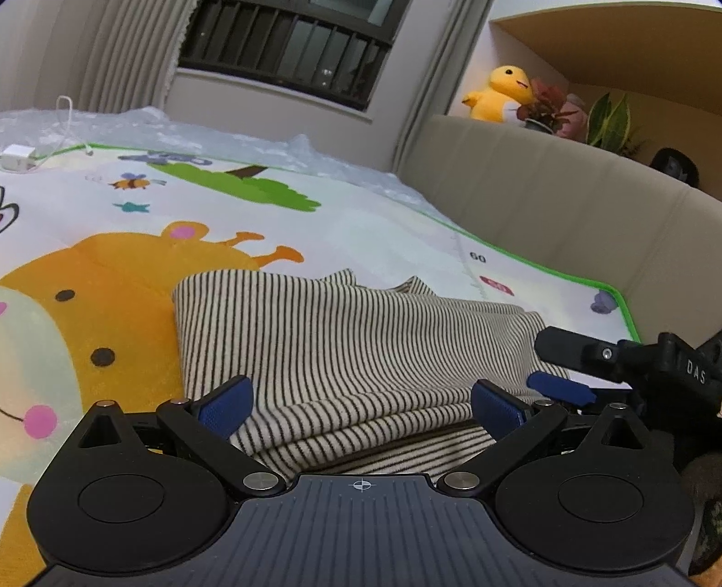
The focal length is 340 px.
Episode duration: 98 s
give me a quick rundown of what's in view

A folded striped garment lies on a white mat printed with colorful cartoon animals, with black gripper parts in the foreground. Behind it are a beige padded backrest, a yellow plush toy and some plants. A window with dark bars and grey curtains is at the back.

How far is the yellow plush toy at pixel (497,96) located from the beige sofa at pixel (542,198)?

67.8 centimetres.

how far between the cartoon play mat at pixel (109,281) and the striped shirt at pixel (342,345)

15.7 centimetres.

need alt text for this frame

A black gripper in front of a folded striped garment on a cartoon-print mat.

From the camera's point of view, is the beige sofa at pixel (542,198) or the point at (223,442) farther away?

The beige sofa at pixel (542,198).

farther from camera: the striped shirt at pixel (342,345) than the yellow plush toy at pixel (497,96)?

Nope.

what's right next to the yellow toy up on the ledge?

A potted plant with reddish leaves.

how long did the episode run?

The episode ran for 98 s.

